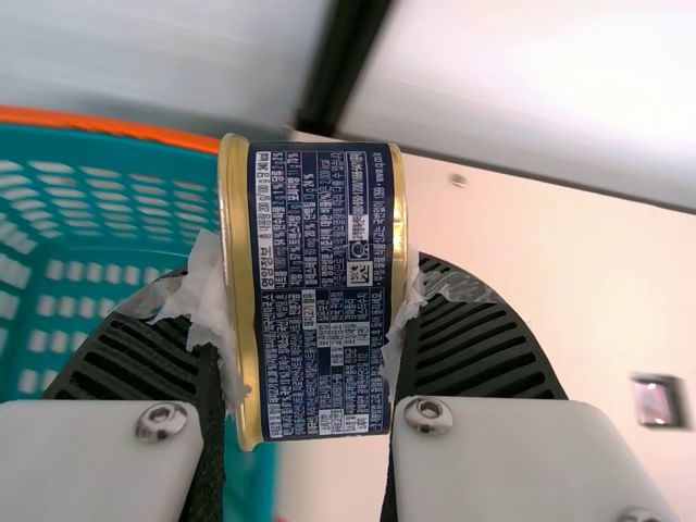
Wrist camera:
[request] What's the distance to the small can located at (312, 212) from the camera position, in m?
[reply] 0.104 metres.
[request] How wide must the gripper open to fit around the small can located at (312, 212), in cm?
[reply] 4.4 centimetres.
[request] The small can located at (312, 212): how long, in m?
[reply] 0.079 metres.
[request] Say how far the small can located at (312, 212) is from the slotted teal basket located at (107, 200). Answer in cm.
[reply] 32.9 centimetres.
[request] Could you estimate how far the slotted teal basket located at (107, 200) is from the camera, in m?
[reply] 0.363 metres.
